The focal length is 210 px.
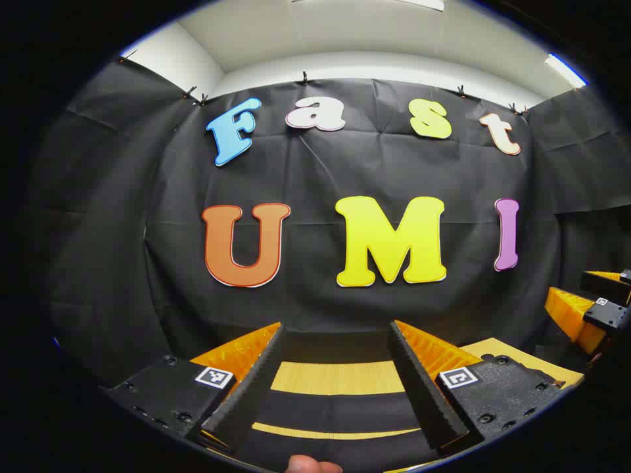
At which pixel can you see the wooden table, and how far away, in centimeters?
[334, 378], 51.6 centimeters

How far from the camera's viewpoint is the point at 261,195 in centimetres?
69.9

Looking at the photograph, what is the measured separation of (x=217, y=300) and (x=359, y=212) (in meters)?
0.617

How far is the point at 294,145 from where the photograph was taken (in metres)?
0.698

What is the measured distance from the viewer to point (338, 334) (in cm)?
63.6

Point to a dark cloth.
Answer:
[337, 410]

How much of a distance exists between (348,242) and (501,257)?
638 millimetres

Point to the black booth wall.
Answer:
(344,302)

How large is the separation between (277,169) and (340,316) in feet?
2.011

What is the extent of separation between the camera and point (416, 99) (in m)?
0.665

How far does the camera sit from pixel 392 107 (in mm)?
683

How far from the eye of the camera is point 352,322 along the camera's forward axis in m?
0.635

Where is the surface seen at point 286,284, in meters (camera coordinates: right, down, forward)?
(-0.098, 0.177, 0.666)

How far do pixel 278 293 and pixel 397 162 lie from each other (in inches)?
25.88

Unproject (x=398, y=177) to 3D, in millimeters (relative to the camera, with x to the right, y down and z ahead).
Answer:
(280, -233, 656)

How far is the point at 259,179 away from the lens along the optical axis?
0.707m

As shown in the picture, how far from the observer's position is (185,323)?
26.95 inches
